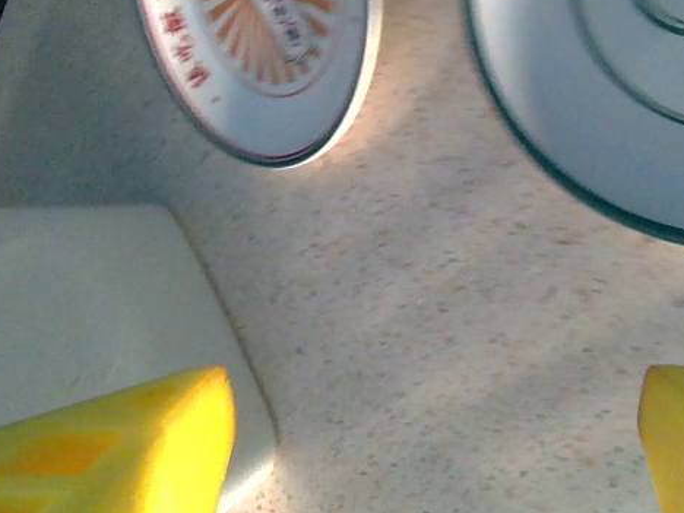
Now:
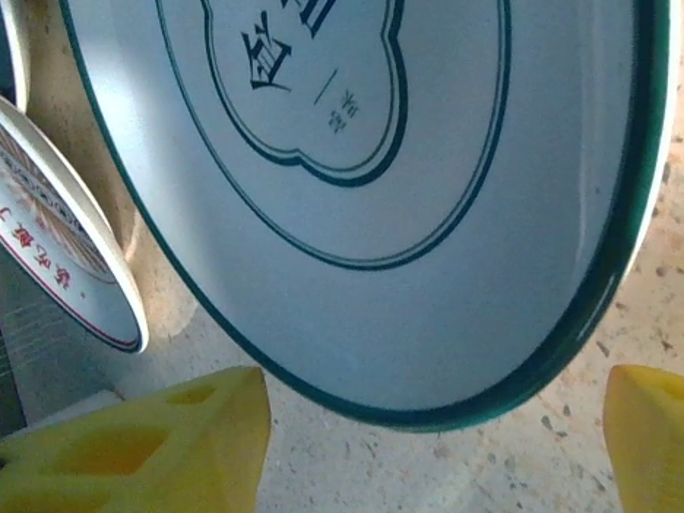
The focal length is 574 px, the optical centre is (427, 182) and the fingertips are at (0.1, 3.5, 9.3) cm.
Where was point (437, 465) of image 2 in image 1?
[669, 313]
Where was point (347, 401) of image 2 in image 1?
[664, 224]
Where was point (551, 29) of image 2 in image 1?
out of view
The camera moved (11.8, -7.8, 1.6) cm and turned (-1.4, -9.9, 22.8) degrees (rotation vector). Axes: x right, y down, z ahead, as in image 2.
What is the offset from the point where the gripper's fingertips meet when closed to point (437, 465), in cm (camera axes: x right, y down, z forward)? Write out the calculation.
Same point in image 1: (669, 313)
Lens distortion: small
With the camera's turn undone = (669, 313) rotated by (1.4, 9.9, -22.8) degrees = (827, 176)
Shift in x = 827 - 437 = 390 px
Pixels from centre = 827 - 427 = 400 px
Depth = (focal length * move right - pixels from centre * move ahead) / shift = (574 * 11.8 - 400 * 1.6) / 390 = (6773.2 - 640) / 390 = 6133.2 / 390 = 15.7 cm
Right of the camera = (x - centre x) * depth / focal length = (437 - 427) * 15.7 / 574 = 0.3 cm
Down from the camera = (y - centre y) * depth / focal length = (465 - 182) * 15.7 / 574 = 7.7 cm
From the fingertips = (right, down, depth) - fingertips = (0.3, 7.7, 15.7) - (0.1, 3.5, 9.3) = (0.2, 4.2, 6.4) cm
Between the fingers? no
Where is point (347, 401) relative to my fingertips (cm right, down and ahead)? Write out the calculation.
Same point in image 1: (664, 224)
Lens distortion: small
With the camera's turn undone = (664, 224) rotated by (1.4, 9.9, -22.8) degrees = (783, 89)
Shift in x = 783 - 347 = 436 px
Pixels from centre = 783 - 427 = 356 px
Depth = (focal length * move right - pixels from centre * move ahead) / shift = (574 * 11.8 - 356 * 1.6) / 436 = (6773.2 - 569.6) / 436 = 6203.6 / 436 = 14.2 cm
Right of the camera = (x - centre x) * depth / focal length = (347 - 427) * 14.2 / 574 = -2.0 cm
Down from the camera = (y - centre y) * depth / focal length = (401 - 182) * 14.2 / 574 = 5.4 cm
From the fingertips = (right, down, depth) - fingertips = (-2.0, 5.4, 14.2) - (0.1, 3.5, 9.3) = (-2.1, 1.9, 4.9) cm
Between the fingers? no
